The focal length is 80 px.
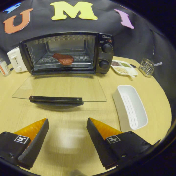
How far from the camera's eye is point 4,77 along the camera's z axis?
0.274m

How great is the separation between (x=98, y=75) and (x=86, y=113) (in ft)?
0.678

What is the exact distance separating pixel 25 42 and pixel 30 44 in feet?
0.119

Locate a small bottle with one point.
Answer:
(2,64)

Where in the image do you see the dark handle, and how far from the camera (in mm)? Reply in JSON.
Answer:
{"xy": [56, 99], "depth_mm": 173}

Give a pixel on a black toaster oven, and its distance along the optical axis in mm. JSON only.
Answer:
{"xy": [103, 52], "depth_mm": 248}

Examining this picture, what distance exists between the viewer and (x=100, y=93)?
0.261 metres

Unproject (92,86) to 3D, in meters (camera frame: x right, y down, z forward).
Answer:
(0.015, -0.004, 0.279)

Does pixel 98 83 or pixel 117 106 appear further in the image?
pixel 98 83

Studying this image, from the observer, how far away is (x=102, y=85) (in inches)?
11.50

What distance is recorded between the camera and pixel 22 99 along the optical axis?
195 millimetres

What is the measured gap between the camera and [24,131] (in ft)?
0.211

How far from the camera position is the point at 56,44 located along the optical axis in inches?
15.24

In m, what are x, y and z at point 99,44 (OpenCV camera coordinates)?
(0.050, -0.166, 0.223)

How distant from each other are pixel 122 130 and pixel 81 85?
0.217 m

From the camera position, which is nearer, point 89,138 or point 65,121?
point 89,138

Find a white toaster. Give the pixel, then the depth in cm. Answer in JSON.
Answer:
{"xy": [16, 59], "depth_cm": 23.7}

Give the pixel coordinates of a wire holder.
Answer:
[146,66]

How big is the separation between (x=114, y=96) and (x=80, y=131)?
15.6 centimetres

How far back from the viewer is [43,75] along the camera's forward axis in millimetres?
304

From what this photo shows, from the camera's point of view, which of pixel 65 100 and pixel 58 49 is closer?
pixel 65 100

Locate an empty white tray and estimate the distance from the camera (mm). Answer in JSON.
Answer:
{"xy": [131, 107], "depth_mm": 218}

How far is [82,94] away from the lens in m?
0.248
